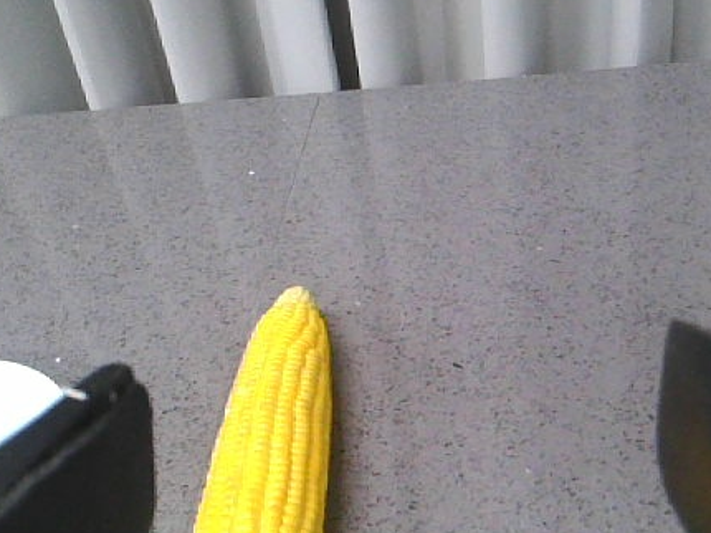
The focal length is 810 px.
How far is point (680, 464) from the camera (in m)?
0.11
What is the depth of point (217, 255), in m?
0.55
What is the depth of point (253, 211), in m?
0.59
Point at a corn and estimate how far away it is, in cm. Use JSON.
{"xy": [258, 525], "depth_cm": 31.6}
